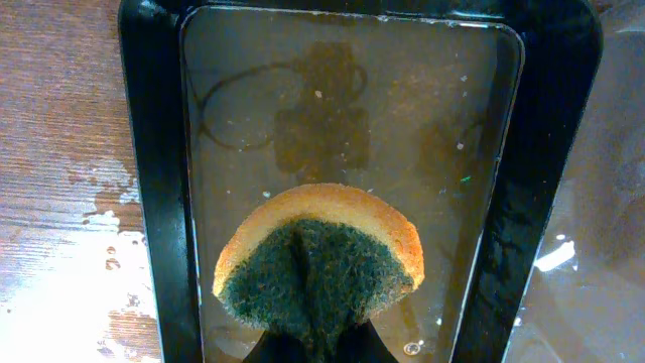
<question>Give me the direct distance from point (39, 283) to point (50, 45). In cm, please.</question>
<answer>about 15.4 centimeters</answer>
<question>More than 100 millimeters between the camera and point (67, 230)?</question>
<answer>yes</answer>
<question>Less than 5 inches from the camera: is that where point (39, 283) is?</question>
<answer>no</answer>
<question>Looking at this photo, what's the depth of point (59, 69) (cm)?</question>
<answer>about 17.2 centimeters</answer>
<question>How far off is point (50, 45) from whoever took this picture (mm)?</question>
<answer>about 168 millimeters</answer>
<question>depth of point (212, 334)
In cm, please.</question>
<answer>about 22.4 centimeters</answer>
